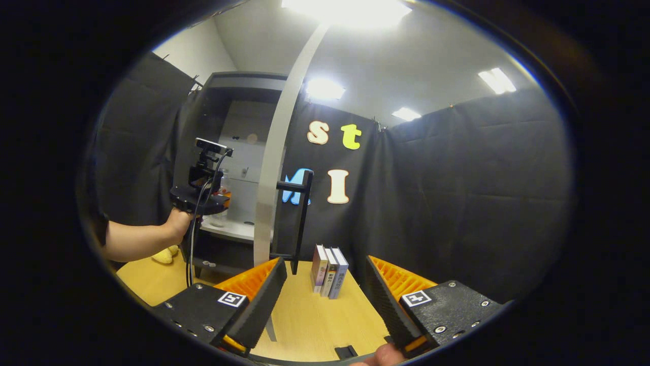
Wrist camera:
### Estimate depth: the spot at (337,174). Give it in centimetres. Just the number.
122.3

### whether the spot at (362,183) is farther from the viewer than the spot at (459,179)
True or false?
true

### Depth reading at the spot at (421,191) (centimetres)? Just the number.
84.7

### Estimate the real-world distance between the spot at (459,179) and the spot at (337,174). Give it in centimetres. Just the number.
85.0

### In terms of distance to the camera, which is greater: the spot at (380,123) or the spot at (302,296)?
spot at (380,123)

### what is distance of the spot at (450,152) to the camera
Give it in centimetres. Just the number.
69.1

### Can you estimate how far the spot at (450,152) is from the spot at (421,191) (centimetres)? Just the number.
32.2

